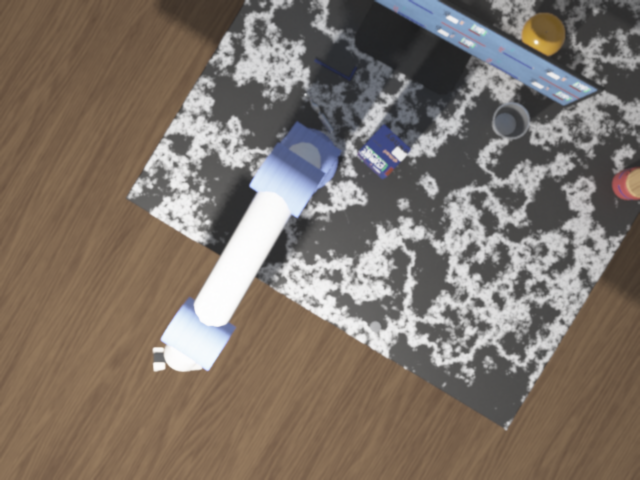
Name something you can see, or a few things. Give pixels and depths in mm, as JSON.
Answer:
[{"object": "cup", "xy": [511, 121], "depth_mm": 3127}]

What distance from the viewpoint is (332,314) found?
3.137 m

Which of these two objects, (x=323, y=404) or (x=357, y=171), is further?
(x=323, y=404)

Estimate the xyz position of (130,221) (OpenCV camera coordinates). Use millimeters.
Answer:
(-459, -45, 3855)

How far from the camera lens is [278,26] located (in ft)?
10.265

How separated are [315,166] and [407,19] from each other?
1.542 ft

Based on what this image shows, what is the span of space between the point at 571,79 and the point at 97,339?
162.1cm

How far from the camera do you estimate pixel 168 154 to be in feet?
10.277

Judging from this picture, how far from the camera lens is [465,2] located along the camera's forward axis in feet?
10.262

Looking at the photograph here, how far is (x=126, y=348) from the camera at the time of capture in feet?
12.662

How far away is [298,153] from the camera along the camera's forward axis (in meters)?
2.853

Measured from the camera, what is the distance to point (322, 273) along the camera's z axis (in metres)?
3.136

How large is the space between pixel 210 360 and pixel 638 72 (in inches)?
40.70

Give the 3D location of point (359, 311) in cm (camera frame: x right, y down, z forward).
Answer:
(7.8, 14.1, 313.7)

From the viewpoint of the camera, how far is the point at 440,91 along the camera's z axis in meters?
3.120

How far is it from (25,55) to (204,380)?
2.945 ft

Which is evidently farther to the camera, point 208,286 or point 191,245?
point 191,245

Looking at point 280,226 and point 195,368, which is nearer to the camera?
point 280,226
